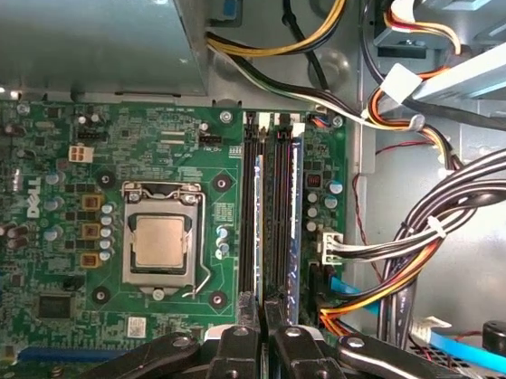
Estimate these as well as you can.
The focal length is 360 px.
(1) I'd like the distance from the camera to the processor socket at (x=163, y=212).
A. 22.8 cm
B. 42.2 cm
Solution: A. 22.8 cm
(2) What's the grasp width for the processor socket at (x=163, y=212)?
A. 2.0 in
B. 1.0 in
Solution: A. 2.0 in
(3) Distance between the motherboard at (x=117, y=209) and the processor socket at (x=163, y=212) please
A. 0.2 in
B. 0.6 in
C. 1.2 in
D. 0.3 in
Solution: C. 1.2 in
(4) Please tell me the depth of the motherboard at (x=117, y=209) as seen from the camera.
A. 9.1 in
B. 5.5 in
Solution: A. 9.1 in
